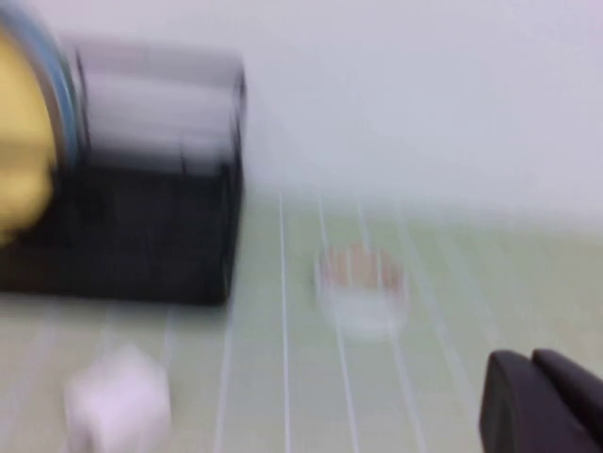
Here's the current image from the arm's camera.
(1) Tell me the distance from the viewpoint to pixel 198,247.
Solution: Estimated at 20.1 inches.
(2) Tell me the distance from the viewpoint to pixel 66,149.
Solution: 20.9 inches, roughly.
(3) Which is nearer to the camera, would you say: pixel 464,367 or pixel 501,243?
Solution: Pixel 464,367.
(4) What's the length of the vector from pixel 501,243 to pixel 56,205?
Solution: Just about 19.7 inches.
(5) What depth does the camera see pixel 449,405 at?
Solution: Approximately 17.8 inches.
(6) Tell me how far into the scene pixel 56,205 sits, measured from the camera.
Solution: Roughly 22.9 inches.
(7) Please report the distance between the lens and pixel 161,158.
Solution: Looks like 27.7 inches.
